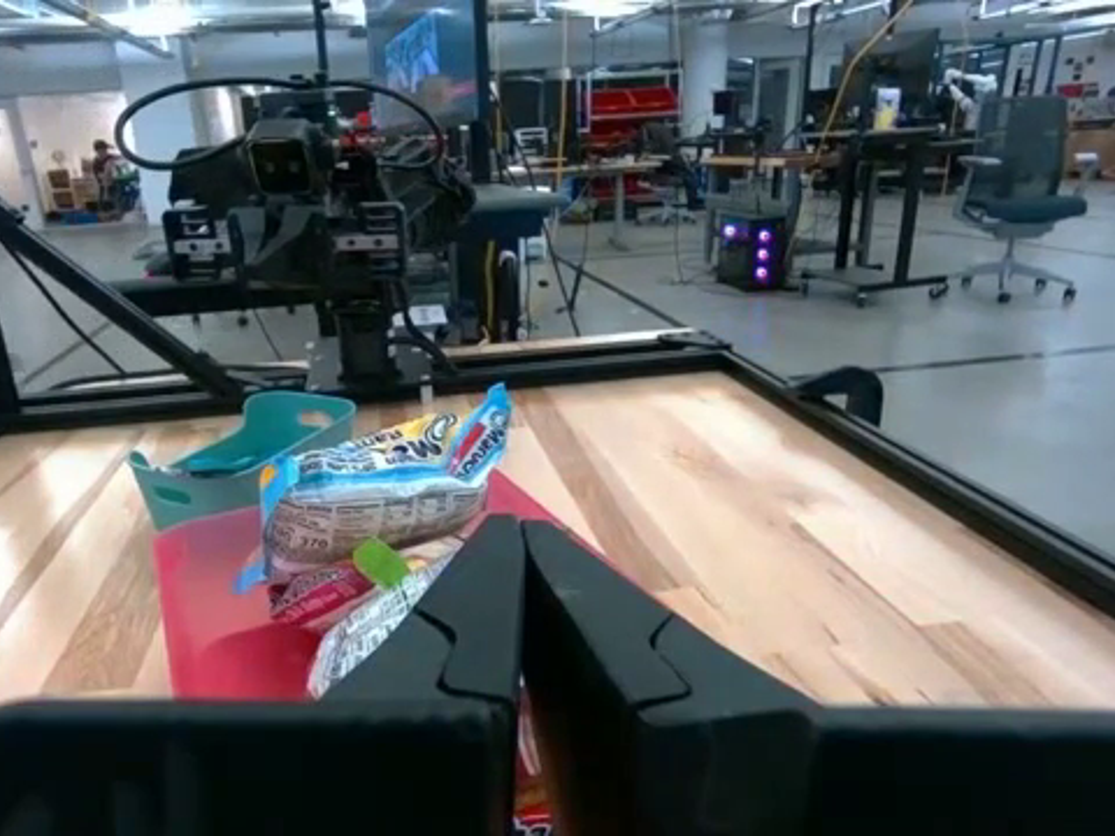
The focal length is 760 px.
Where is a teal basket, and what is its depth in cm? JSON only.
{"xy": [189, 491], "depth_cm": 46.2}
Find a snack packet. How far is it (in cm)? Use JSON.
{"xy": [391, 486], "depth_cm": 33.0}
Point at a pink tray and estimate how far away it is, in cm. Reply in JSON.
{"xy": [235, 658], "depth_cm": 38.4}
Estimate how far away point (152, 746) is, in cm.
3.4
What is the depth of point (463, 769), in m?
0.04
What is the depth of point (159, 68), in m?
4.42
